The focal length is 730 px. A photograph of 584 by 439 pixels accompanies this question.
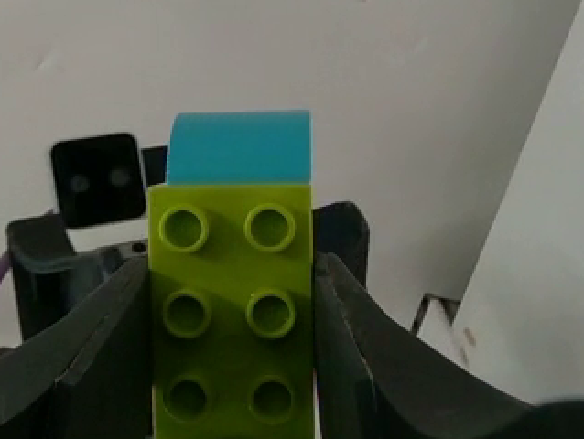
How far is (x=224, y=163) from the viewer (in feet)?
0.50

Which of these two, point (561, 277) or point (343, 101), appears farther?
point (343, 101)

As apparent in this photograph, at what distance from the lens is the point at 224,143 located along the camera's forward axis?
0.16 metres

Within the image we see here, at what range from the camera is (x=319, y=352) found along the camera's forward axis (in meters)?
0.12

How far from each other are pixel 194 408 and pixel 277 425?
16 mm

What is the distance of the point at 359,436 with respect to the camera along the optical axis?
7.7 centimetres

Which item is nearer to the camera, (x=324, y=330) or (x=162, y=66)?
(x=324, y=330)

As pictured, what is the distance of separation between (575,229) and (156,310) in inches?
17.67

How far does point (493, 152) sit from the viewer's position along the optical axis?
2.372ft

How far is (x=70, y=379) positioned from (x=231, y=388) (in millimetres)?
58

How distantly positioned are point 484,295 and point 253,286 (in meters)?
0.55

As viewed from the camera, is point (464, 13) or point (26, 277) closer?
point (26, 277)

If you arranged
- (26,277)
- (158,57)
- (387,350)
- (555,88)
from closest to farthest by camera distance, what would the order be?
(387,350), (26,277), (555,88), (158,57)

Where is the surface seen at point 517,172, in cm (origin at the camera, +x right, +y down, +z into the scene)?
(19.7, -4.1, 64.2)

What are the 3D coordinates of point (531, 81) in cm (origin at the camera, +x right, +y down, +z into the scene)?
(23.0, -13.3, 69.5)

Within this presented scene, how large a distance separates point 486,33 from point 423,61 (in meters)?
0.06

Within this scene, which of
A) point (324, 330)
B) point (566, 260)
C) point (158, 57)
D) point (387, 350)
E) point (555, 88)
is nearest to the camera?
point (387, 350)

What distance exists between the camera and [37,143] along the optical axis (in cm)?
68.9

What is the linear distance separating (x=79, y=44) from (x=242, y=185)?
57.1cm

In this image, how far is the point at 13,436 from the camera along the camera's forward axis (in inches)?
2.51

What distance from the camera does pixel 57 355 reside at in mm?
91

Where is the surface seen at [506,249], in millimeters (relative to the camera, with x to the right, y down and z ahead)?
(182, 25, 627)

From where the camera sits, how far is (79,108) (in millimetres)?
678
